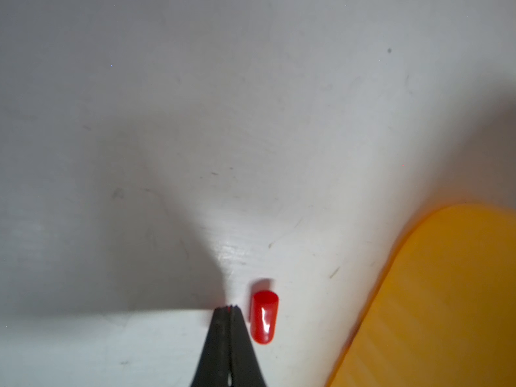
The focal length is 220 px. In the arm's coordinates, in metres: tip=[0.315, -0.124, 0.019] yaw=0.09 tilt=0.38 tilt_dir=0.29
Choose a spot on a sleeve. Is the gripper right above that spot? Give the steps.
Sleeve: at (264, 317)
Spot straight below the gripper: (223, 303)
Offset right in the picture ~ 0.017 m
Offset up in the picture ~ -0.008 m
Picture right, in the arm's axes = (cos(yaw), sin(yaw)) = (cos(0.09), sin(0.09)) = (0.996, 0.090)
Picture up, in the arm's axes = (-sin(yaw), cos(yaw)) = (-0.090, 0.996)
Move = offset right * picture right + offset up * picture up = 0.017 * (0.996, 0.090) + (-0.008) * (-0.090, 0.996) = (0.018, -0.006) m
Target = tip + move = (0.315, -0.124) + (0.018, -0.006) = (0.333, -0.130) m
Length of the move = sqrt(0.018**2 + (-0.006)**2) = 0.019 m
Lined up (within 0.02 m)? 0.019 < 0.02, so yes
